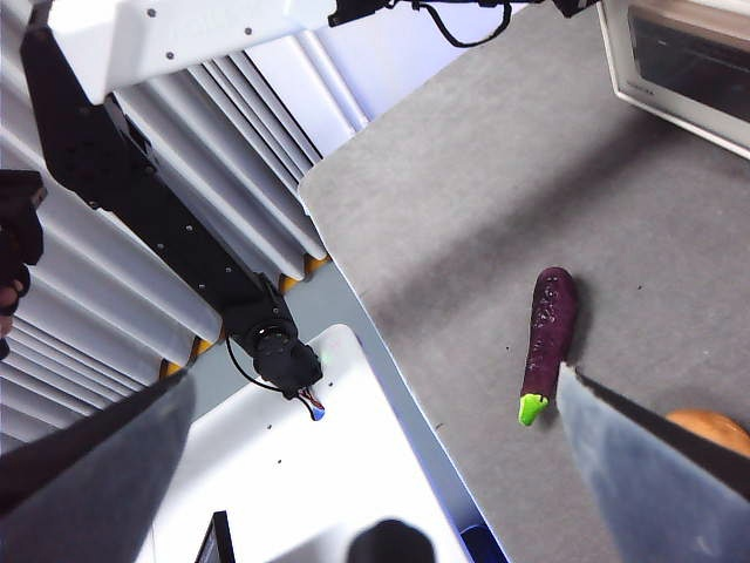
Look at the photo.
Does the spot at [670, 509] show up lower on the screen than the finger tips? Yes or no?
Yes.
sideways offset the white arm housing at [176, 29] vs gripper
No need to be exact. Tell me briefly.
From here, 0.14 m to the left.
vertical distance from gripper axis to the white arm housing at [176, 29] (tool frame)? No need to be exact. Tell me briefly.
Should be 0.10 m up.
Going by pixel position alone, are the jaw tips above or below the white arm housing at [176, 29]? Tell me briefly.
The jaw tips appear below the white arm housing at [176, 29] in the picture.
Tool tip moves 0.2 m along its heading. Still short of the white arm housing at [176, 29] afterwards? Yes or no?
Yes.
